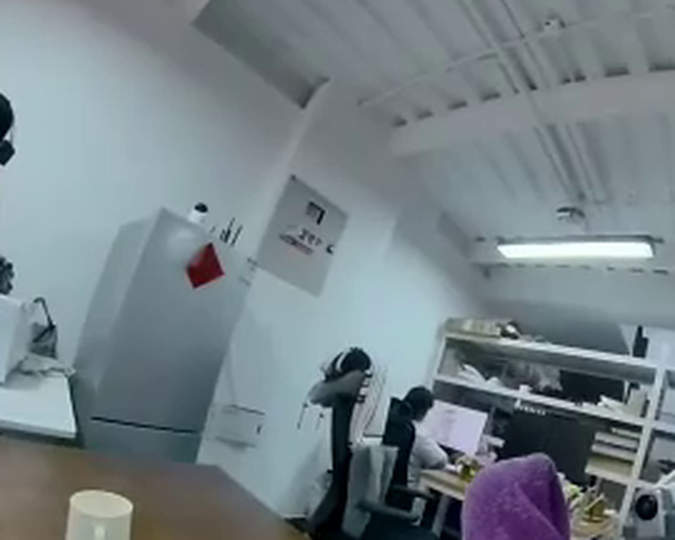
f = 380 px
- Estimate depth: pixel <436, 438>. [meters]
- about 2.823 meters
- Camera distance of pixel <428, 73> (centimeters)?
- about 248.2 centimeters
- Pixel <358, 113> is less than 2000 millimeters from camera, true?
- nope
